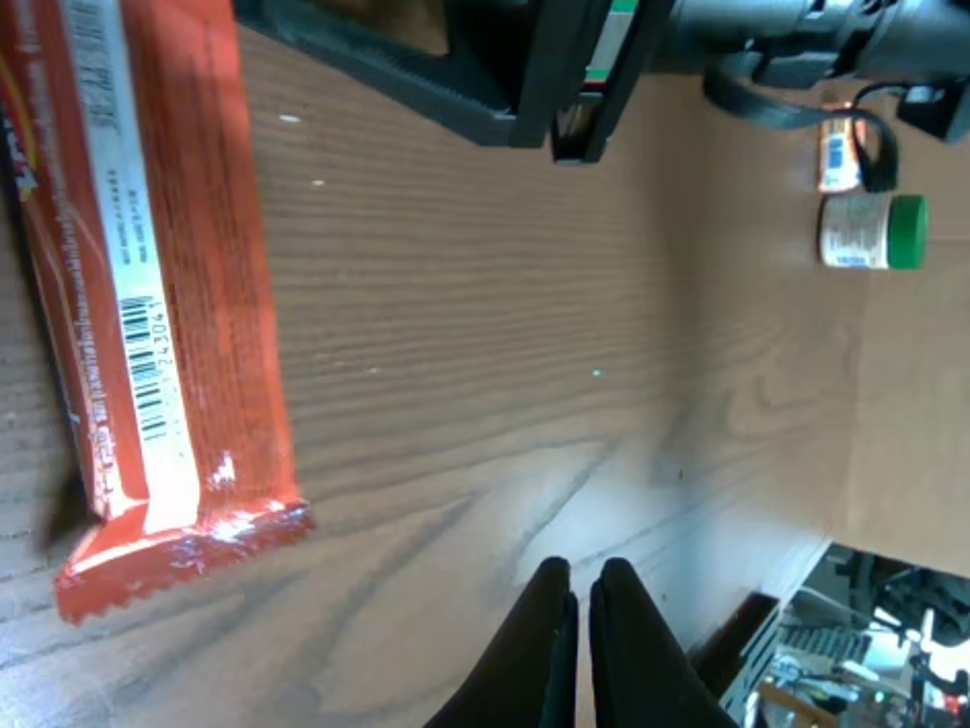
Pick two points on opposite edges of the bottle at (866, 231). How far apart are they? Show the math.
Actual size: about 8.7 cm
Edge pixels: (821, 231), (925, 231)
Size in the image = 925 - 821 = 104 px
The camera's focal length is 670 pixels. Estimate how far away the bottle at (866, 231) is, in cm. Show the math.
Distance = focal length * actual size / size in the image = 670 * 8.7 / 104 = 56.0 cm
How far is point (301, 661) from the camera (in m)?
0.200
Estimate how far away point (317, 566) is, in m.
0.201
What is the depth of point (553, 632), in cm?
7.1
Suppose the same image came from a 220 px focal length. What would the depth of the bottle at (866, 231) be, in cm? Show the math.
Distance = focal length * actual size / size in the image = 220 * 8.7 / 104 = 18.4 cm
